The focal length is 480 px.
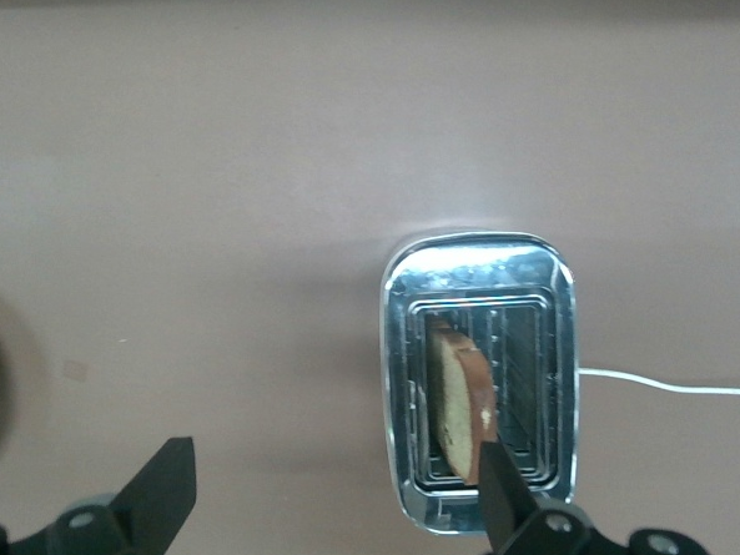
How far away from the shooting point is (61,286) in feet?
1.91

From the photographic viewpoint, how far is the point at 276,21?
0.54 m

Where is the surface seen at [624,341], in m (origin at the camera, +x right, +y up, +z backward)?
(0.297, -0.074, -0.558)

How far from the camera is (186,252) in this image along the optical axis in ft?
1.87

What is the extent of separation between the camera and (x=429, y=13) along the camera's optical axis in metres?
0.53

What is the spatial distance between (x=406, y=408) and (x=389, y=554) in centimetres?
32.1

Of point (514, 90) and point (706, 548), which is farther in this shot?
point (706, 548)

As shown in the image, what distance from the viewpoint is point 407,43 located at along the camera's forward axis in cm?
53.3

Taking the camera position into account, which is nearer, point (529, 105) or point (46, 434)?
point (529, 105)

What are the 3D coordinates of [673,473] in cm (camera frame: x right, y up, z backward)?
(36.5, -23.6, -57.2)

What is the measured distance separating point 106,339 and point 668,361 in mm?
670

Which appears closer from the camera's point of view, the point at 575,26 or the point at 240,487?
the point at 575,26

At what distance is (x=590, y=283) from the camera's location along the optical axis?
55.2cm

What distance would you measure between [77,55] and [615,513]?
0.83 m

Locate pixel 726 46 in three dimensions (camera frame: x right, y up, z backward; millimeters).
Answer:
(389, 252, -518)

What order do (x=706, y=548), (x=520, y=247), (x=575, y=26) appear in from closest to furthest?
(x=520, y=247)
(x=575, y=26)
(x=706, y=548)

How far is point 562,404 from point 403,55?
0.40m

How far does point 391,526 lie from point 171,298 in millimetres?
388

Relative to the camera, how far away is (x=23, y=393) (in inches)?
23.56

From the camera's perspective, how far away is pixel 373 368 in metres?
0.57

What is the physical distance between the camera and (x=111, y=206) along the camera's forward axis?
56.7 cm

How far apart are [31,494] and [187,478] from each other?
0.64 metres

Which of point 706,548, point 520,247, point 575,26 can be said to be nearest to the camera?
point 520,247
